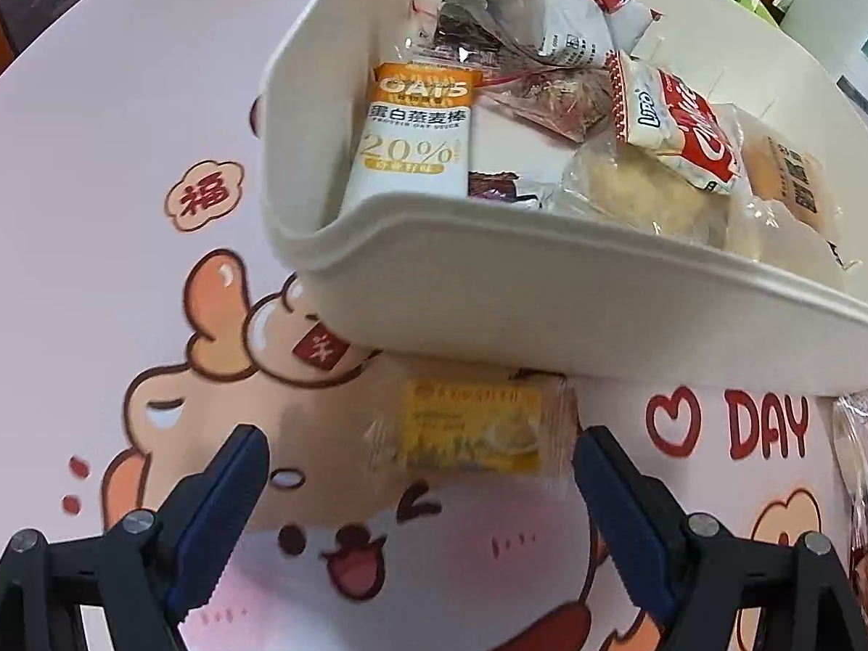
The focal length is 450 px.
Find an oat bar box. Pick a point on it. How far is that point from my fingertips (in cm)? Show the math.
Where the fingertips would meet: at (414, 429), depth ≈ 13.1 cm
Oat bar box: at (416, 133), depth ≈ 16.4 cm
Forward = object depth − fingertip depth = 16.4 − 13.1 = 3.3 cm
Right of the fingertips ≈ 0.1 cm
Down from the fingertips ≈ -10.5 cm
Distance = √(forward² + right² + down²) = √(3.3² + 0.1² + (-10.5)²) = 11.0 cm
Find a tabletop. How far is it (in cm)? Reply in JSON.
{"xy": [54, 125], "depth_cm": 18.4}
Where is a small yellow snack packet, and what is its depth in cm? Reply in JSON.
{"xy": [470, 426], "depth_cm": 12.3}
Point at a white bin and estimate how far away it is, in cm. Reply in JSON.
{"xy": [564, 301], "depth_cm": 9.8}
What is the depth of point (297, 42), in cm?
8.8
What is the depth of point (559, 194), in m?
0.165
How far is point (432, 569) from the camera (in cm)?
12.2
